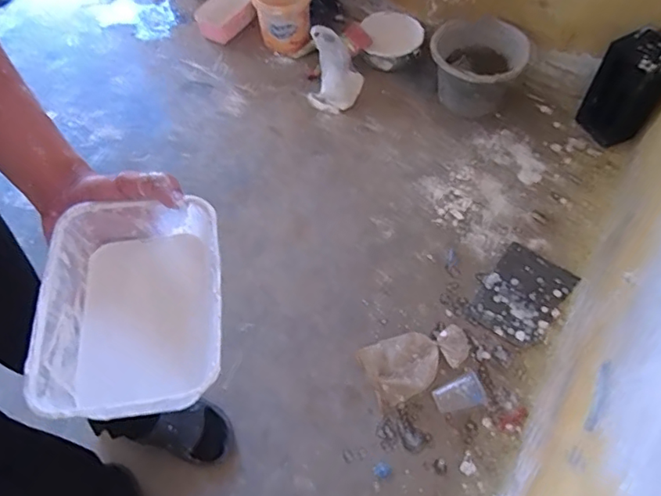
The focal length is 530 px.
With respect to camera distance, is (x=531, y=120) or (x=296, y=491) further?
(x=531, y=120)

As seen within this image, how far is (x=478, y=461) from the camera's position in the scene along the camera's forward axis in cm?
101.8

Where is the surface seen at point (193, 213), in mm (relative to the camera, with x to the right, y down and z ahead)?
(-113, -28, 437)

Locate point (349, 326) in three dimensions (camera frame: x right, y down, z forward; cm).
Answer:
(4.2, 17.4, 117.2)

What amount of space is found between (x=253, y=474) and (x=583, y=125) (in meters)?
1.204

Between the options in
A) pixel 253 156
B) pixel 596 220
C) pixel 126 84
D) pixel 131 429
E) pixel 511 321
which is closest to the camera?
pixel 131 429

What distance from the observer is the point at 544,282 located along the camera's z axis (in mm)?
1218

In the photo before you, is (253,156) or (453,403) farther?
(253,156)

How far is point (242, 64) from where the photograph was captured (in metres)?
1.589

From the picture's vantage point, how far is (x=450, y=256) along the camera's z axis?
1.262 m

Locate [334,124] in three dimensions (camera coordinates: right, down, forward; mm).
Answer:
(11, -345, 1483)

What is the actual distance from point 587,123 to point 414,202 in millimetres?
519

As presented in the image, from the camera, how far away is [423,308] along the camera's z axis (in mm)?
1187

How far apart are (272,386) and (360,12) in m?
1.157

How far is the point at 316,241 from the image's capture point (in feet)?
4.272

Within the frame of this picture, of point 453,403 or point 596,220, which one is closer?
point 453,403

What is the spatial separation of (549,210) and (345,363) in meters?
0.654

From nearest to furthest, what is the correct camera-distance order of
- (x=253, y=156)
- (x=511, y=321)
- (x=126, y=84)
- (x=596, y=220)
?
1. (x=511, y=321)
2. (x=596, y=220)
3. (x=253, y=156)
4. (x=126, y=84)

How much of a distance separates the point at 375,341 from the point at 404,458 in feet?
0.787

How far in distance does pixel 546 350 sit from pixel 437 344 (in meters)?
0.236

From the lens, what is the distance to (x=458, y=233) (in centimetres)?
129.3

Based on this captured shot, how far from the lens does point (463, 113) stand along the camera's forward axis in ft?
4.896

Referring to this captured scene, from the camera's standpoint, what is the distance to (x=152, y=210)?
1.426 ft
